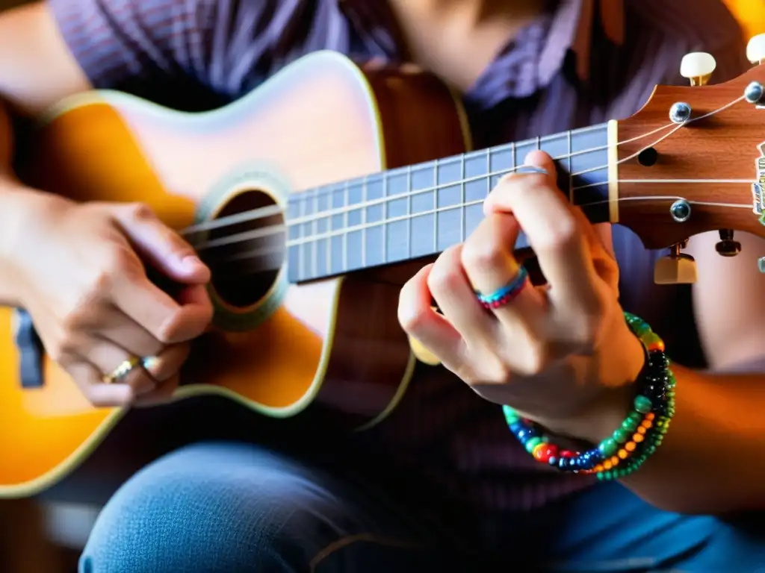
[request] How long would a straight line from the ukulele neck at (434, 203) to the ukulele soundhole at (246, 248) be?
A) 3.7 inches
B) 7.5 inches
[reply] B) 7.5 inches
[request] What's the grasp width for the ukulele neck at (434, 203)?
A) 2.0 inches
B) 1.0 inches
[reply] A) 2.0 inches
[request] Which lies at the greater depth: the ukulele soundhole at (246, 248) or the ukulele neck at (434, 203)?
A) the ukulele soundhole
B) the ukulele neck
[reply] A) the ukulele soundhole
[request] Quick question, how long is the ukulele neck at (434, 203)?
A) 7.9 inches
B) 5.2 inches
C) 11.8 inches
[reply] A) 7.9 inches
[request] I'd like to know the width of the colorful beaded bracelet at (630, 430).
A) 6.7 inches
B) 13.8 inches
C) 3.2 inches
[reply] C) 3.2 inches
